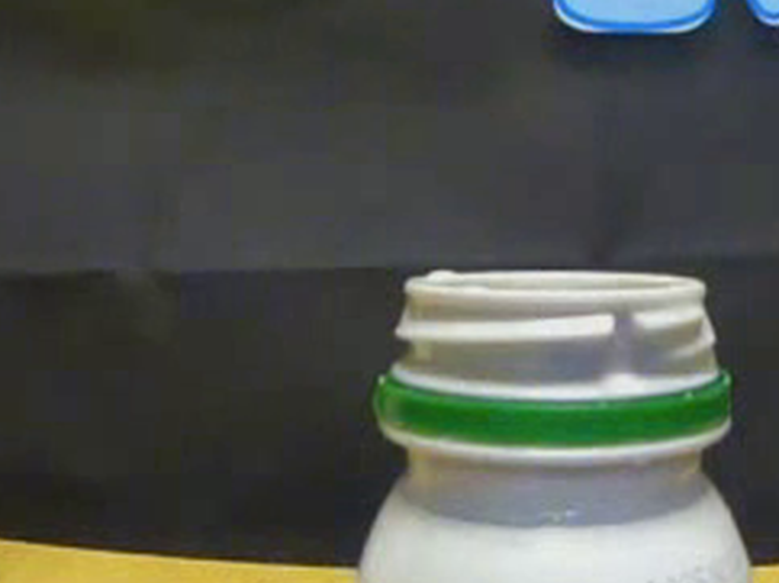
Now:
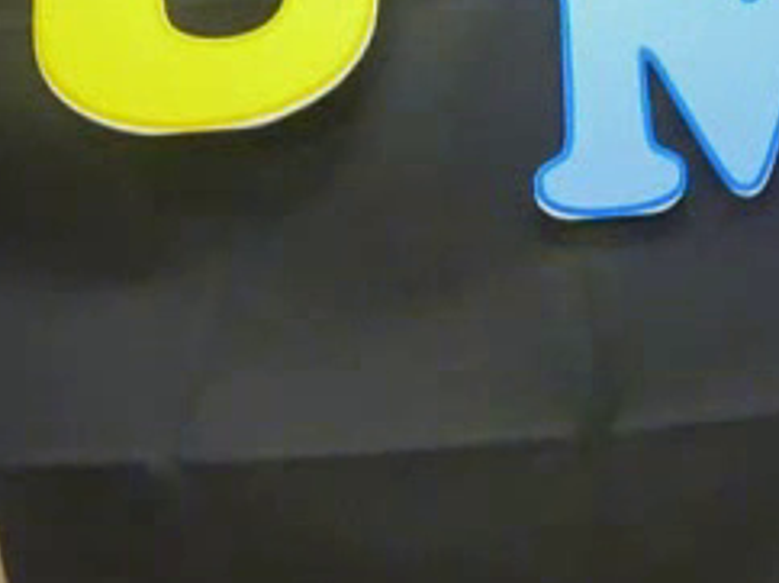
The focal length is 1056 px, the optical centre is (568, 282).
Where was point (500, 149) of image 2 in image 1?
out of view
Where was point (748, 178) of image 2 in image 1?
[776, 7]
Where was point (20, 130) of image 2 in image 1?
out of view
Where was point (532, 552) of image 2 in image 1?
hidden
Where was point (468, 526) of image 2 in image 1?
hidden
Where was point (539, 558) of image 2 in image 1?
hidden
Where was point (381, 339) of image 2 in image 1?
[375, 152]
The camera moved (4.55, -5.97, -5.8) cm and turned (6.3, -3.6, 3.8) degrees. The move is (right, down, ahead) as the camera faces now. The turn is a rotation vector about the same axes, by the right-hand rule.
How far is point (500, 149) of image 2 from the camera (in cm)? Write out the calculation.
In image 1: out of view, so can't triangulate
Estimated depth ≈ 74.1 cm
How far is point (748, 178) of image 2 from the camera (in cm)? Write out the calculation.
In image 1: (776, 7)
Lens distortion: too large to triangulate
Estimated depth ≈ 75.3 cm
